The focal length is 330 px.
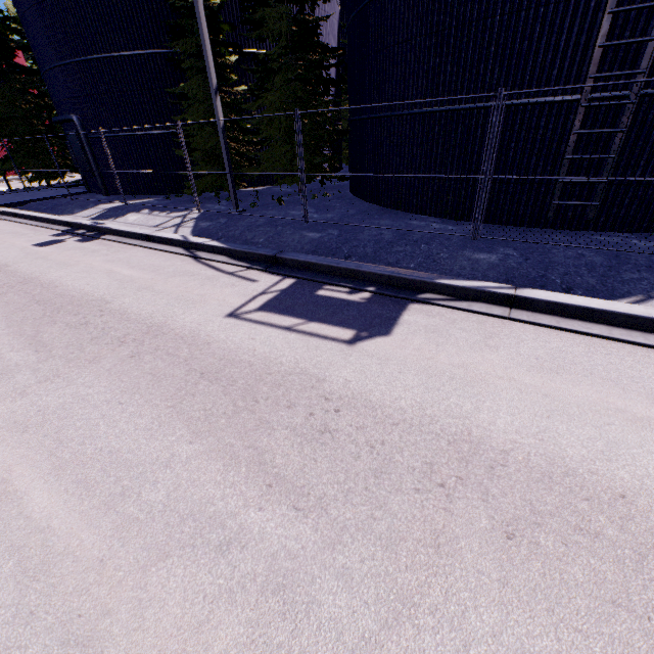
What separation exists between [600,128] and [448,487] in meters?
9.21

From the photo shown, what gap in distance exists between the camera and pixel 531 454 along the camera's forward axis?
10.2 feet

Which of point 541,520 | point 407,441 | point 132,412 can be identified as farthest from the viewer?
point 132,412

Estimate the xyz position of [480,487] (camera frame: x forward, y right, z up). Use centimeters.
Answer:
(283, 133, -139)

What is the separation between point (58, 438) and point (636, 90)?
11666 mm

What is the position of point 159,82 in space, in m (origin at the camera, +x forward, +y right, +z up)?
(15.46, -7.90, 11.57)

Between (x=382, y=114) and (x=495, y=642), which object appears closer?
(x=495, y=642)

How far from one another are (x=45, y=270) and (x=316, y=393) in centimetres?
871

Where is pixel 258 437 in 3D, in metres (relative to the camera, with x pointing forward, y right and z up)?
(3.42, -0.72, -1.16)

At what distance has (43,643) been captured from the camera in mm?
2094

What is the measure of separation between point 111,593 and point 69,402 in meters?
2.59

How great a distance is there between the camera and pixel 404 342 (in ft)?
15.7

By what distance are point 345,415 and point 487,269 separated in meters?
5.17

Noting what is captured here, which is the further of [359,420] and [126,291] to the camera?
[126,291]

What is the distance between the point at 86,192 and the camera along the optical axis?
795 inches

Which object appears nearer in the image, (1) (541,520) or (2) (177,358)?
(1) (541,520)

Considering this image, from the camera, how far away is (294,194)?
1592 centimetres

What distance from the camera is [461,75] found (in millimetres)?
8586

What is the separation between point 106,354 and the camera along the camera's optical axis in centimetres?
493

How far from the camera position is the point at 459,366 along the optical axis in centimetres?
426

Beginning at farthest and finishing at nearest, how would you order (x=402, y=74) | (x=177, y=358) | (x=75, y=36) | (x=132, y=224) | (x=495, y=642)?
(x=75, y=36) > (x=132, y=224) > (x=402, y=74) > (x=177, y=358) > (x=495, y=642)

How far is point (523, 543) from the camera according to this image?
245 cm

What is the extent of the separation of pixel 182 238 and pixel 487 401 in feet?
28.9
